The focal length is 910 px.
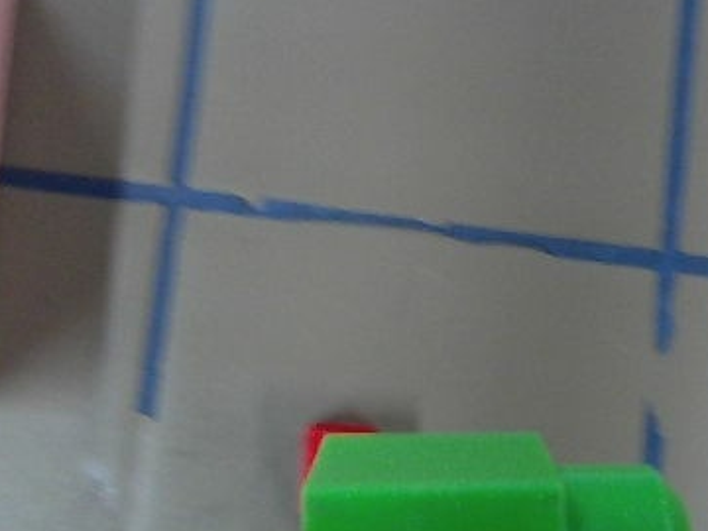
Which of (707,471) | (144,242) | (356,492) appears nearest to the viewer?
(356,492)

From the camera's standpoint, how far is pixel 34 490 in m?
0.447

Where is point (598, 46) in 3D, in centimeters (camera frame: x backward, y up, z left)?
(-43.5, 10.6, -11.8)

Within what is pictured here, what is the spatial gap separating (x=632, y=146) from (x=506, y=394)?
13.3 centimetres

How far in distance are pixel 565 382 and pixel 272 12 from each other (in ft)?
0.748

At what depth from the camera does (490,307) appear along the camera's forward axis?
0.431 metres

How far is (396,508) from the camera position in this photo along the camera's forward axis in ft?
0.424

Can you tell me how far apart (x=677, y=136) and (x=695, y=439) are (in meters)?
0.144

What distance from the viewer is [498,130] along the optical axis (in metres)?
0.437

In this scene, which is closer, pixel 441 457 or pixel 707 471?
pixel 441 457

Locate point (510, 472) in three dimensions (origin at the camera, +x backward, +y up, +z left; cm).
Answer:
(-13.4, -3.1, -2.3)

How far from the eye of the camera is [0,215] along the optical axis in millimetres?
457

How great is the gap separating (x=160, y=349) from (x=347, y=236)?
104 millimetres

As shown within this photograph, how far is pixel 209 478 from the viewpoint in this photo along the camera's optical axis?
0.439 m

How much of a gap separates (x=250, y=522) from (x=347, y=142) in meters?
0.186

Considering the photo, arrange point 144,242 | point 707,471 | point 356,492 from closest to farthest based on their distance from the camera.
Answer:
point 356,492
point 707,471
point 144,242

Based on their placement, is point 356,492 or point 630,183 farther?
point 630,183

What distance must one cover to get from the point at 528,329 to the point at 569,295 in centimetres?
2.5

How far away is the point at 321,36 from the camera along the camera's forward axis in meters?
0.448

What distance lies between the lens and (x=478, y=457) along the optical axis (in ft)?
0.471

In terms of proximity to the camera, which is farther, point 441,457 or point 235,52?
point 235,52

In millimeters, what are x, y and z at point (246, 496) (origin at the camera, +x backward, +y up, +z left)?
(-437, -109, 50)

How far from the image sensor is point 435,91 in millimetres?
441
